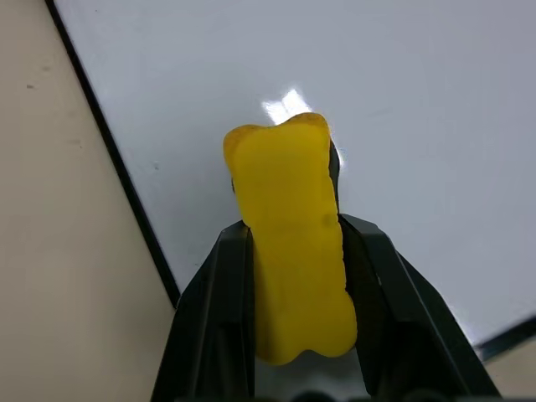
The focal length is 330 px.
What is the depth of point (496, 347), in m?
0.100
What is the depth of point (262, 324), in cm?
8.0
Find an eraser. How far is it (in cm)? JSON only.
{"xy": [293, 243], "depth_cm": 8.2}
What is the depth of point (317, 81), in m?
0.123
